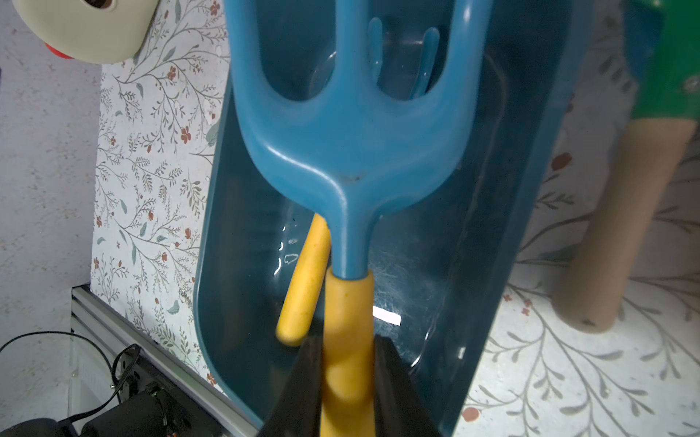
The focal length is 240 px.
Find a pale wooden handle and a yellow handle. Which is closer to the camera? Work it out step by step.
Pale wooden handle: pixel (594, 279), depth: about 11.0 cm
Yellow handle: pixel (348, 325), depth: about 7.5 cm
Compare the depths: 7.5 < 11.0
Closer to the camera: yellow handle
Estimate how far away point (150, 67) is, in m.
0.312
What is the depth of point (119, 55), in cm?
30.6
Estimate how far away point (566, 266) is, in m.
0.131
